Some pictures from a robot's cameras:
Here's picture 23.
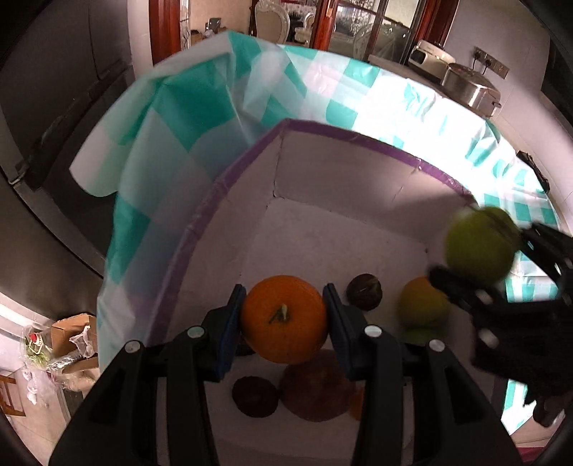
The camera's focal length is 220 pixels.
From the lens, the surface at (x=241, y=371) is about 17.4 cm away.
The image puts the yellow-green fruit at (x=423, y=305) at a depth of 18.3 cm.
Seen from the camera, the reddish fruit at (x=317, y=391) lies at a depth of 13.0 cm.
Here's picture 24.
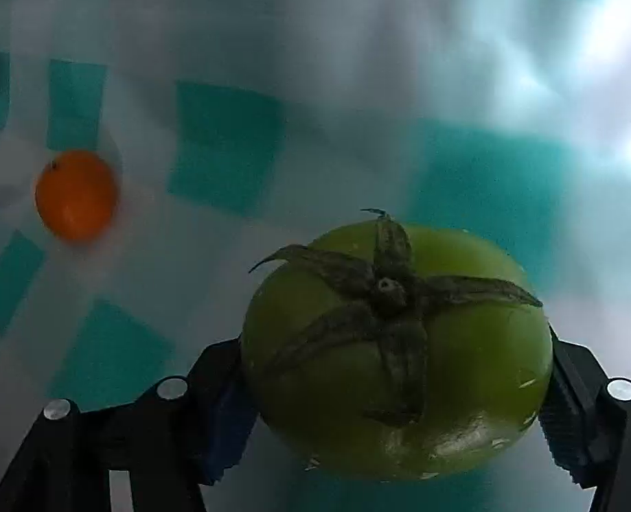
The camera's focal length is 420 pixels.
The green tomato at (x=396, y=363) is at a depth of 7.0 cm.
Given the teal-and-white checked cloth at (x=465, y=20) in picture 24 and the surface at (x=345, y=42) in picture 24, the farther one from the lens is the surface at (x=345, y=42) in picture 24.
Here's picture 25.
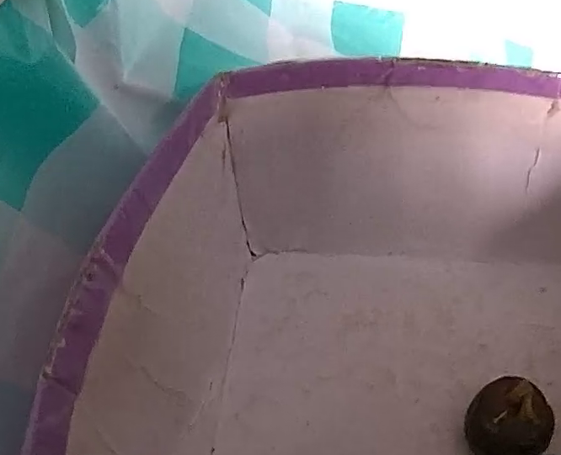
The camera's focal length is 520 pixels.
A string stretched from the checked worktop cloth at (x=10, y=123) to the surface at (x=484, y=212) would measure 22.3 cm.
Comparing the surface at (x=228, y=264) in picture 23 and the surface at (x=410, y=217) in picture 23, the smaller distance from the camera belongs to the surface at (x=228, y=264) in picture 23.
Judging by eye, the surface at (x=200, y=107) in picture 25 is 21.0 cm from the camera.
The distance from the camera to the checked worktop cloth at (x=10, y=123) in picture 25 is 15.8 cm.
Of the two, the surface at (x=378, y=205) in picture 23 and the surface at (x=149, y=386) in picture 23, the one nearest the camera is the surface at (x=149, y=386) in picture 23.
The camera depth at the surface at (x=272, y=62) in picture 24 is 15.7 cm.
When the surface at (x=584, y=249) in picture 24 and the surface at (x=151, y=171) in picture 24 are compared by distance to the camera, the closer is the surface at (x=584, y=249) in picture 24.
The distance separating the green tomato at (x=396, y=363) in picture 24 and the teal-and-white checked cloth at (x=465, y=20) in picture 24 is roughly 11.6 cm.
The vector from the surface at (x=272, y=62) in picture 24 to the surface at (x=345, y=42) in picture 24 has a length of 3.2 cm.
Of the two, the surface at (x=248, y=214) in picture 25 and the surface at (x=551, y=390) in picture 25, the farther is the surface at (x=248, y=214) in picture 25.
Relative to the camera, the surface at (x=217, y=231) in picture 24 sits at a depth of 16.7 cm.
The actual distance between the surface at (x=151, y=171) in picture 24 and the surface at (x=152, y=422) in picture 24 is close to 15.5 cm.
